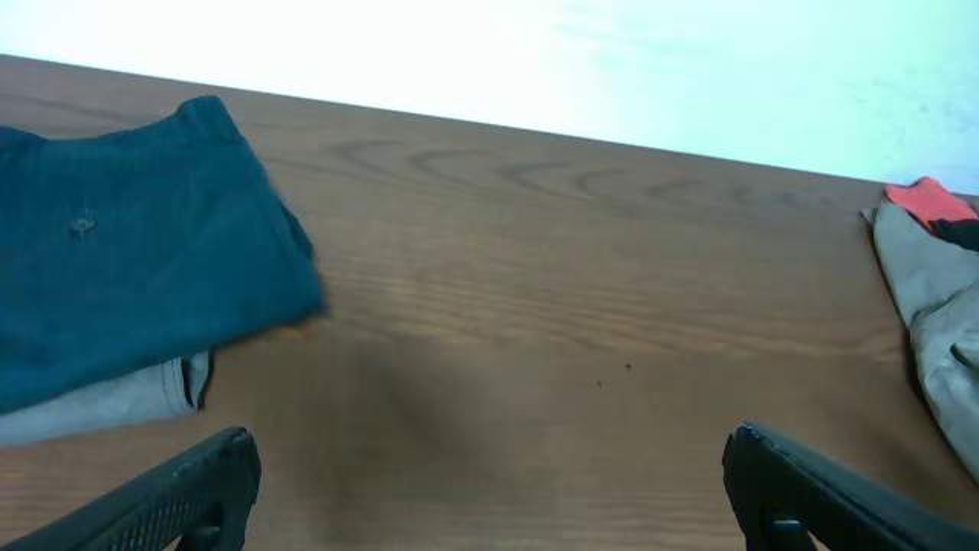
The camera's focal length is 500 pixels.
What about the navy cloth at (158,250), within 30 inches of the jaw tips?
Yes
